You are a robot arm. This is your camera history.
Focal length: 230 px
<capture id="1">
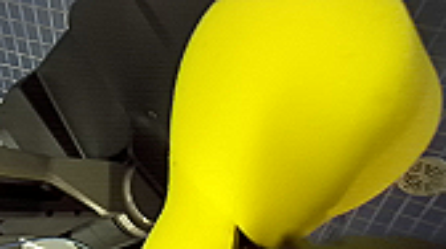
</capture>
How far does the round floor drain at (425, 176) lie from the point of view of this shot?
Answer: about 61.2 cm
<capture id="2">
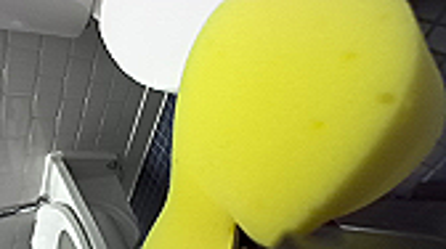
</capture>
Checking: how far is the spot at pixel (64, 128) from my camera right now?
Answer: about 90.1 cm
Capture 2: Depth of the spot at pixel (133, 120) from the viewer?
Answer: about 109.0 cm
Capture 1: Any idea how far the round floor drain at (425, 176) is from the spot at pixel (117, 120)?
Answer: about 77.5 cm
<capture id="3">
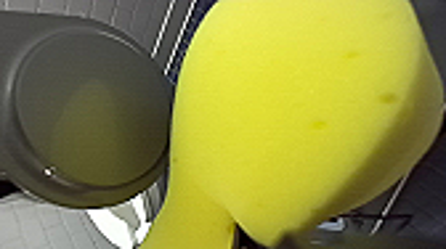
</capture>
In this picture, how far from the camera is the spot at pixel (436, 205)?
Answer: about 41.0 cm
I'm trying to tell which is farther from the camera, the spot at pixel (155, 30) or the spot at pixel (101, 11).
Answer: the spot at pixel (155, 30)
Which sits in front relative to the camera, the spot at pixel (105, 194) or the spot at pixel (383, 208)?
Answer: the spot at pixel (105, 194)
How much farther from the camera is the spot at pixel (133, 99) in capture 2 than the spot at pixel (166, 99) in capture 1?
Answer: 68.6 cm
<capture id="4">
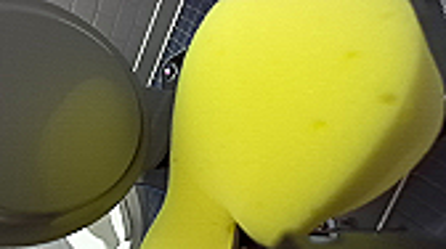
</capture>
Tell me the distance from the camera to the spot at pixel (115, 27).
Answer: about 105.5 cm
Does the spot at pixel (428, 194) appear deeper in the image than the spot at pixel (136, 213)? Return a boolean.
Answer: false
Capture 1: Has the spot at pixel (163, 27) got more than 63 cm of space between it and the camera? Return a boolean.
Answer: false
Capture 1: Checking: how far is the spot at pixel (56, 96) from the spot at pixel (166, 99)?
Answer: about 28.6 cm
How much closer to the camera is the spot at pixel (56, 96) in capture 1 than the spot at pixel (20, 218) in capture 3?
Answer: 62.3 cm
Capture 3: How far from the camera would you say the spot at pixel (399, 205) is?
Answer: about 43.2 cm
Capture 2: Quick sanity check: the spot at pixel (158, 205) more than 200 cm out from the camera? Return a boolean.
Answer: false
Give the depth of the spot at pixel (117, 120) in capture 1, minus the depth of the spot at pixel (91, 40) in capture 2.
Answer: -38.0 cm
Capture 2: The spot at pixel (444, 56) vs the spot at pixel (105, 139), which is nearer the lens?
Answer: the spot at pixel (444, 56)
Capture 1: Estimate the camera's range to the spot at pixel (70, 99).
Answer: about 45.8 cm
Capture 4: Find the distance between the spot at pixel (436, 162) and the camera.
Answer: about 38.3 cm
